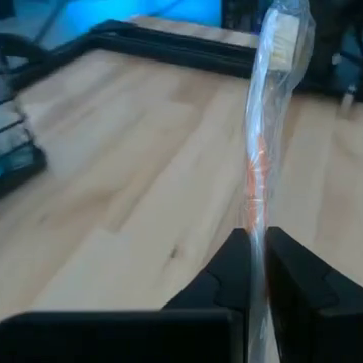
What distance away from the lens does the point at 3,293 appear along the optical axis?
245 mm

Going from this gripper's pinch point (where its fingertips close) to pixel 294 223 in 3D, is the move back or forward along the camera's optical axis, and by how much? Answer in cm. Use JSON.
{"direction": "forward", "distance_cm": 17.0}

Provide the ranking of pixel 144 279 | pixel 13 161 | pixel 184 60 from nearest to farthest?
1. pixel 144 279
2. pixel 13 161
3. pixel 184 60

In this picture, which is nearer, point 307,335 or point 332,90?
point 307,335

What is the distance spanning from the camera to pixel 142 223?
0.938 ft

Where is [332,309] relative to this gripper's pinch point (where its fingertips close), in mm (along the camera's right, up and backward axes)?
(0, -2, 54)

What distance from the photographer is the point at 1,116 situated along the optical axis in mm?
294

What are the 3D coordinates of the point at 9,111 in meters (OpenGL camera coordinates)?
(-0.143, 0.059, -0.297)

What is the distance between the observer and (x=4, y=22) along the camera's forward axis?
3.064m

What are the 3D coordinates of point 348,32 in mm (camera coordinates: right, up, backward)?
(229, 206, -421)

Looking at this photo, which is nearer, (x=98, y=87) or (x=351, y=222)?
(x=351, y=222)

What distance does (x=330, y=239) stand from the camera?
10.32 inches

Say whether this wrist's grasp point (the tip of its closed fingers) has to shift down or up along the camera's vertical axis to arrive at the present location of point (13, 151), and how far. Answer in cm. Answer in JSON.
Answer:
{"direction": "up", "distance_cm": 4.6}

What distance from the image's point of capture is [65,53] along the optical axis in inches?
20.50

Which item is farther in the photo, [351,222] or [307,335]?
[351,222]

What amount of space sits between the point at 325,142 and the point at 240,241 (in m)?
0.316

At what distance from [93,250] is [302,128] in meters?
0.273

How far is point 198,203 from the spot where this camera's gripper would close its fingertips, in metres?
0.195

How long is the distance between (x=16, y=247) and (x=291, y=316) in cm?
25.6

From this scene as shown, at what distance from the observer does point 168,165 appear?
0.341 metres

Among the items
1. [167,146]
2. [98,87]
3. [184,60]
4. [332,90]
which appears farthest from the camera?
[184,60]

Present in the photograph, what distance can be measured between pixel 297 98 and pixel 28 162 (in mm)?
338

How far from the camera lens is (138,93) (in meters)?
0.458

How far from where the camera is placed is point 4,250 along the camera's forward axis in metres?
0.273

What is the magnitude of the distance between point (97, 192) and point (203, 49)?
33.5 cm

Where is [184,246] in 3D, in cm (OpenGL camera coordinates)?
(0.3, -5.3, -26.6)

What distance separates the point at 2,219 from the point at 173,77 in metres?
0.302
